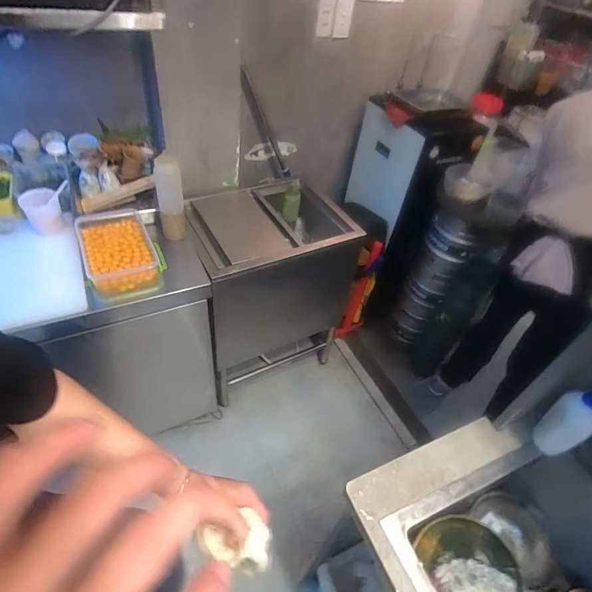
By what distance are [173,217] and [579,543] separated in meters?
1.437

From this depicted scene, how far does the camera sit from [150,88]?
136.9 cm

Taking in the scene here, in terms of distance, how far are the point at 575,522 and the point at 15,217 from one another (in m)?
1.750

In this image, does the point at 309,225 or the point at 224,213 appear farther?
the point at 309,225

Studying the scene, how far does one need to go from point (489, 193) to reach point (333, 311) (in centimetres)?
84.8

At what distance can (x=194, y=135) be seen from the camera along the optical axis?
150.0 centimetres

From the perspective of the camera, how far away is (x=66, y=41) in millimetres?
1272

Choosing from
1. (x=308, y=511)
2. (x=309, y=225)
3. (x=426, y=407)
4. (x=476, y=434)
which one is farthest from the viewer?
(x=426, y=407)

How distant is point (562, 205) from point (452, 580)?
1143 millimetres

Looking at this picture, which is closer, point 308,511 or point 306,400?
point 308,511

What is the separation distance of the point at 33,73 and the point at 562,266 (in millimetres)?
1887

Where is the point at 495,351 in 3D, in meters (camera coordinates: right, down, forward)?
(1.006, 0.280, 1.936)

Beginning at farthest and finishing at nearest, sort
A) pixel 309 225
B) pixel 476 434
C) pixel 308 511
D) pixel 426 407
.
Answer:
pixel 426 407, pixel 309 225, pixel 308 511, pixel 476 434

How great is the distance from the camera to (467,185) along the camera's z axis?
1680 mm

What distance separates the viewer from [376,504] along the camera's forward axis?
0.785 meters

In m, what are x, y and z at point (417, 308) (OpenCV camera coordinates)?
(0.679, 0.073, 2.144)

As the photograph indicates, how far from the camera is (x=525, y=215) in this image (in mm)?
1332

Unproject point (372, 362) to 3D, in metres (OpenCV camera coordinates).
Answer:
(0.458, 0.402, 2.307)

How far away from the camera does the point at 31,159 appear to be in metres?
1.349

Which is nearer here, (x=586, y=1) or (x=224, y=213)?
(x=224, y=213)

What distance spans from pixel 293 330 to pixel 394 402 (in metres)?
0.834

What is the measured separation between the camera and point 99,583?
12.8cm

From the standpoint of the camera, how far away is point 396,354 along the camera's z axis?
2246mm
